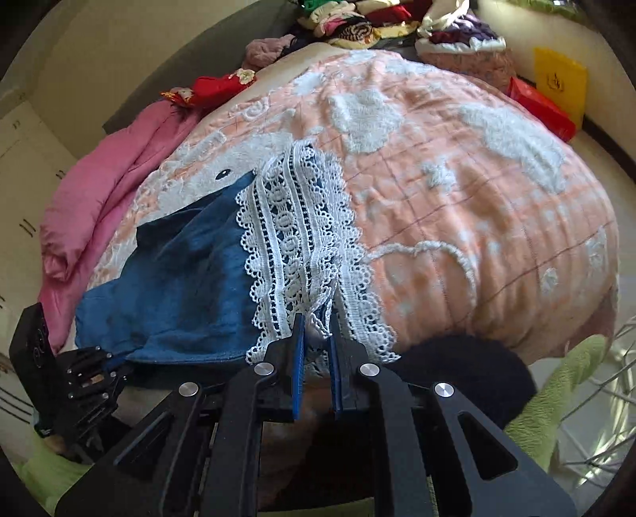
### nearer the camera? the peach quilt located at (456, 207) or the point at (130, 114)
peach quilt located at (456, 207)

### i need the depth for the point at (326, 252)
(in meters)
0.168

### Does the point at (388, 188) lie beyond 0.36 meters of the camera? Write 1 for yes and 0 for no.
0

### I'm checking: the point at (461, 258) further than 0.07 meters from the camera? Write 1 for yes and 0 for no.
1

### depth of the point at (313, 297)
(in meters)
0.151

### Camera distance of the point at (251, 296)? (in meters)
0.170

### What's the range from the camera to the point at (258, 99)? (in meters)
0.574

